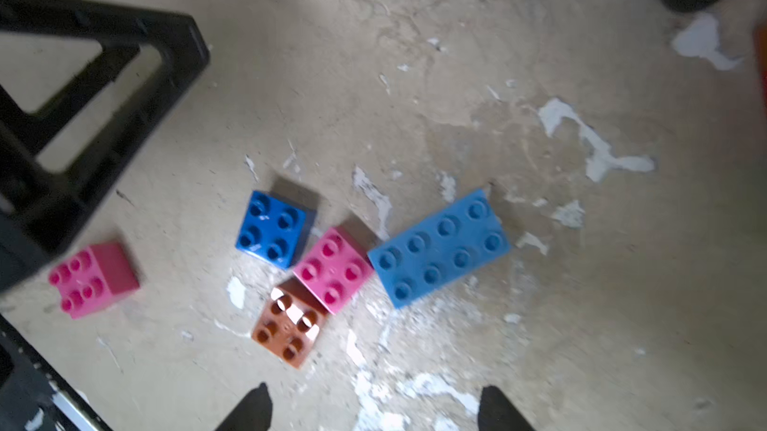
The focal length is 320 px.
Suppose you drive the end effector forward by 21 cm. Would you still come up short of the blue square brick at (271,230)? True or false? false
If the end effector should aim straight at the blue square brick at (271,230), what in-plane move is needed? 5.4 cm left, 1.0 cm up
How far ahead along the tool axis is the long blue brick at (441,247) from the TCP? 7.4 cm
